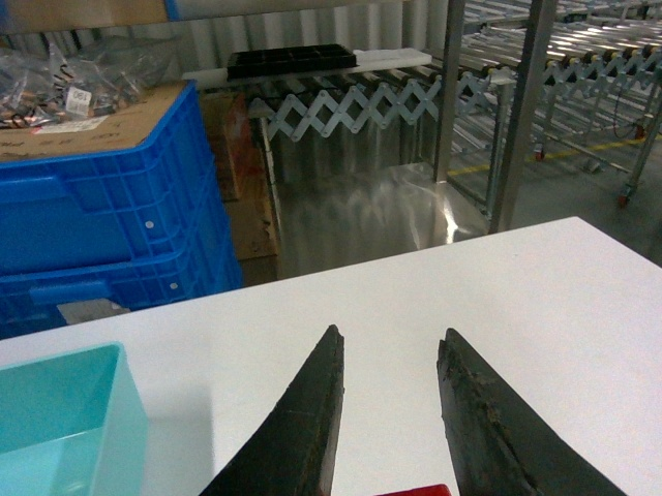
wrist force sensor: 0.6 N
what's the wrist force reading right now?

The wrist force sensor reads 0.6 N.

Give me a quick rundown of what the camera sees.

Two dark gripper fingers reach in over a white tabletop, with part of a red object at the bottom edge and a teal bin at the lower left. Behind the table are stacked blue crates with cardboard and clear plastic bags on top. Further back there are metal posts and expandable roller conveyors.

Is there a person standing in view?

No, nobody in view.

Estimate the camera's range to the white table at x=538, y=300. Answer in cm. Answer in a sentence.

The depth of the white table at x=538, y=300 is 54.7 cm.

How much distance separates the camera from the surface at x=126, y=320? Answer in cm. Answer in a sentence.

Measured from the camera, the surface at x=126, y=320 is 55.3 cm away.

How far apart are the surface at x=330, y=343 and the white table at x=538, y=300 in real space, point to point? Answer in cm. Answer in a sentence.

The 3D distance between the surface at x=330, y=343 and the white table at x=538, y=300 comes to 52.8 cm.

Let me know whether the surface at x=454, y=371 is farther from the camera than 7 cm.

Yes

